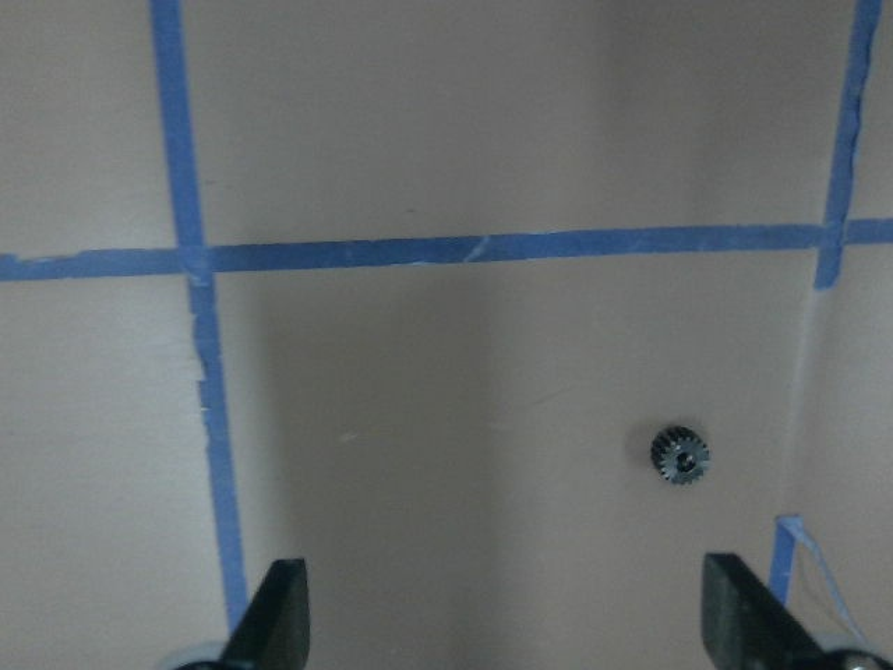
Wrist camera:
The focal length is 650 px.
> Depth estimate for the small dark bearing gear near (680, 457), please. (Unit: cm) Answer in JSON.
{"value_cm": 26.8}
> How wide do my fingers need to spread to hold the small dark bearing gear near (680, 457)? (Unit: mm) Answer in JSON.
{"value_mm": 24}
